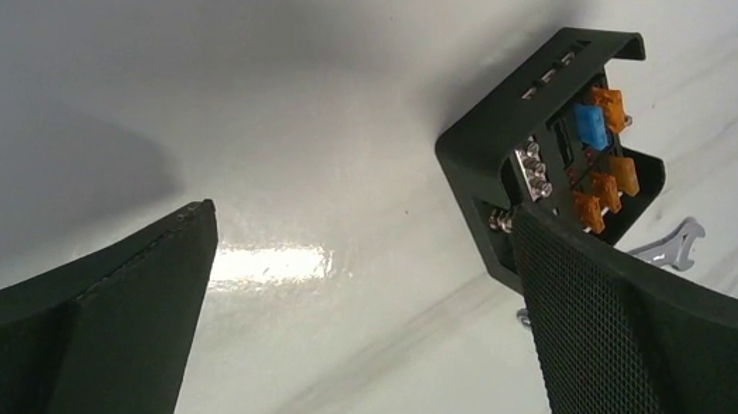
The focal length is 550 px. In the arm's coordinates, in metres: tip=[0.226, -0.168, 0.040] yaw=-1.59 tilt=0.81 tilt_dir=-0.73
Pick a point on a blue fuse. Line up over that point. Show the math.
Blue fuse: at (590, 117)
Going straight down, the gripper lands at: (284, 172)
Offset right in the image: about 0.113 m
Offset up in the image: about 0.008 m
Image right, in the arm's axes = (cos(yaw), sin(yaw)) = (cos(-1.59), sin(-1.59)) = (-0.019, -1.000)
Image up, in the arm's axes = (-sin(yaw), cos(yaw)) = (1.000, -0.019)
Move = offset right * image right + offset up * image up = 0.113 * (-0.019, -1.000) + 0.008 * (1.000, -0.019) = (0.006, -0.113) m
Target = tip + move = (0.226, -0.168) + (0.006, -0.113) = (0.232, -0.281) m
Length of the move = sqrt(0.006^2 + (-0.113)^2) = 0.113 m
Lined up before the move (within 0.02 m)? 0.113 >= 0.02, so no
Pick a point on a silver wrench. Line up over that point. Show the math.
Silver wrench: at (671, 251)
Going straight down, the gripper lands at: (284, 172)
Offset right in the image: about 0.258 m
Offset up in the image: about -0.104 m
Image right, in the arm's axes = (cos(yaw), sin(yaw)) = (cos(-1.59), sin(-1.59)) = (-0.019, -1.000)
Image up, in the arm's axes = (-sin(yaw), cos(yaw)) = (1.000, -0.019)
Move = offset right * image right + offset up * image up = 0.258 * (-0.019, -1.000) + (-0.104) * (1.000, -0.019) = (-0.109, -0.256) m
Target = tip + move = (0.226, -0.168) + (-0.109, -0.256) = (0.117, -0.424) m
Length of the move = sqrt((-0.109)^2 + (-0.256)^2) = 0.278 m
Lined up before the move (within 0.02 m)? 0.278 >= 0.02, so no
